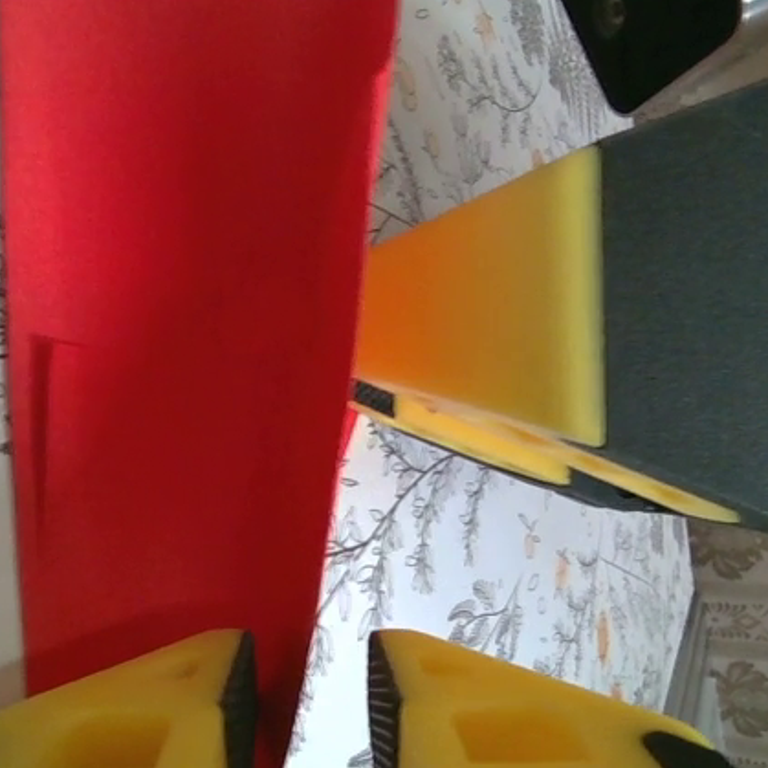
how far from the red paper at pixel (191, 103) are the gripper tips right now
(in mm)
80 mm
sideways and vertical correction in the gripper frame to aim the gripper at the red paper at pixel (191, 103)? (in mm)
left by 17 mm / up by 65 mm
